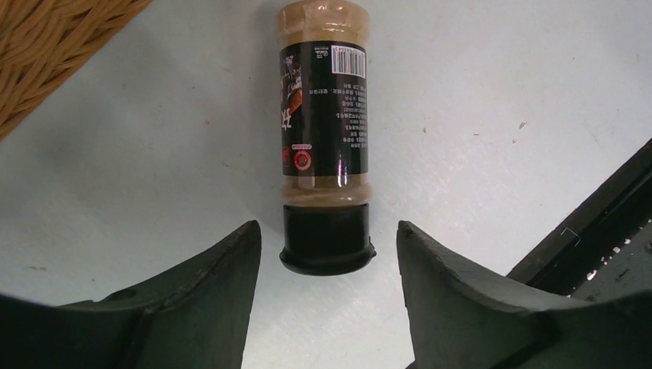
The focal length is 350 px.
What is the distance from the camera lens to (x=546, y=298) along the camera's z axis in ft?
0.220

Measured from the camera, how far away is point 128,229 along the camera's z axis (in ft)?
0.548

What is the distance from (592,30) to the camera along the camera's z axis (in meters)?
0.173

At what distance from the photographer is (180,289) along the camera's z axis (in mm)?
77

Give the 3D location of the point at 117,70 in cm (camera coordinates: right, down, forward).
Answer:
(-9.6, -5.2, 15.9)

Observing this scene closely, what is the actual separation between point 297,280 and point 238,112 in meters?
0.088

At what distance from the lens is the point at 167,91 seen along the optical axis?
0.530ft

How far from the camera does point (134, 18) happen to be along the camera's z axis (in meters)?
0.157

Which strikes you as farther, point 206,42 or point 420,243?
point 206,42

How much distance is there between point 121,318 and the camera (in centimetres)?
4.9

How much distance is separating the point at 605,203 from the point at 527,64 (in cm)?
8.9

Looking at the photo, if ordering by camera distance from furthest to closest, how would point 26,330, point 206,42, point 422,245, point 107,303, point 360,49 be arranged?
point 206,42 > point 360,49 > point 422,245 > point 107,303 > point 26,330

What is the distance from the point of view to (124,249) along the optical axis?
0.551 feet

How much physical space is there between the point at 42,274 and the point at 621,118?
0.997 feet

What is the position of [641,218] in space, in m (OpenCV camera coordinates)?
(0.176, 0.019, 0.187)
